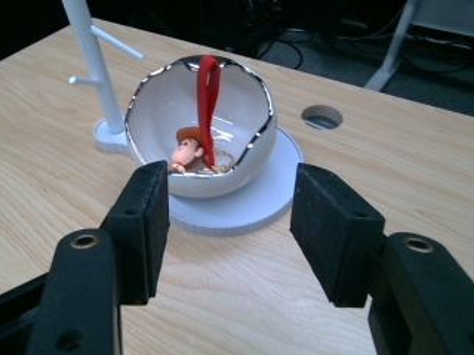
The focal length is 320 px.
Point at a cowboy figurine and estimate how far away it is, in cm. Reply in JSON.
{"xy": [187, 153], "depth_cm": 30.6}
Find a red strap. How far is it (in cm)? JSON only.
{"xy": [209, 73], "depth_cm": 26.1}
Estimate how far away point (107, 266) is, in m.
0.06
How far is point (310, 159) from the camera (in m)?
0.36
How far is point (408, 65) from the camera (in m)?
1.61
